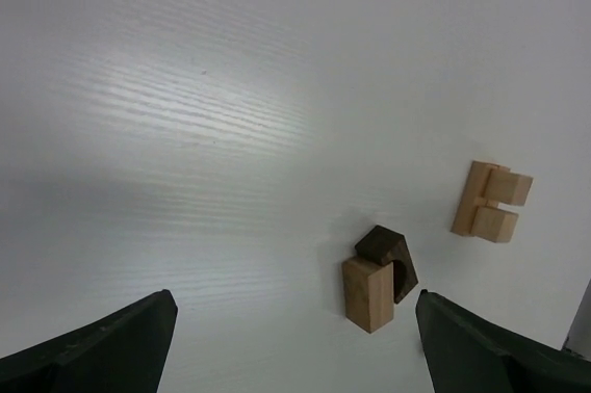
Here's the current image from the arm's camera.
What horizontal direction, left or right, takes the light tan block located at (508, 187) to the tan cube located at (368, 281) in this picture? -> Left.
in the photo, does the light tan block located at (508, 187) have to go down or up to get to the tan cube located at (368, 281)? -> Down.
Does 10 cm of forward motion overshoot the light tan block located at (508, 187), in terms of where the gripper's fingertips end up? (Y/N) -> N.
